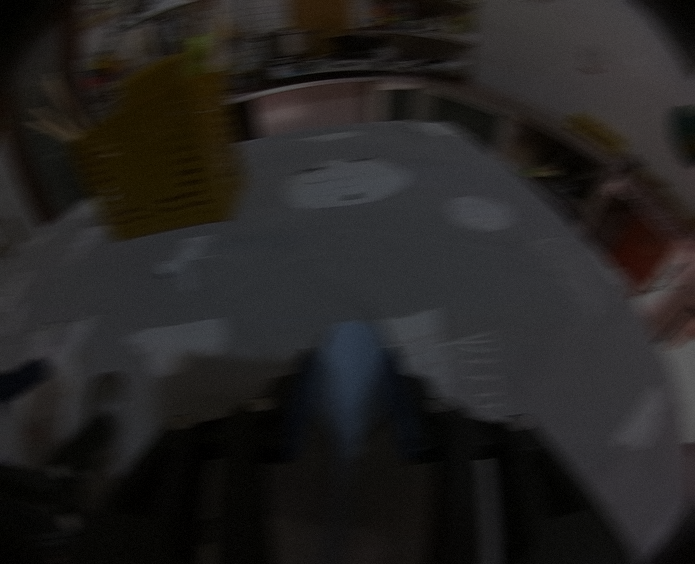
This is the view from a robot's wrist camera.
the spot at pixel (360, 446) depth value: 4.0in
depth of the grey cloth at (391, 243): 7.2in
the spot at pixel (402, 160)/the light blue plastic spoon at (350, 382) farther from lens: The spot at pixel (402, 160)
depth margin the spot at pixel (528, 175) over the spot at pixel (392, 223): 29.4in
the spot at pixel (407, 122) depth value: 14.1in
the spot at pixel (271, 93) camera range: 31.6in
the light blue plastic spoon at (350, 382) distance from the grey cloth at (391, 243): 4.2in
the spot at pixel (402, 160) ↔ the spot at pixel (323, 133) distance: 5.3in
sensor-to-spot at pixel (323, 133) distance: 13.0in
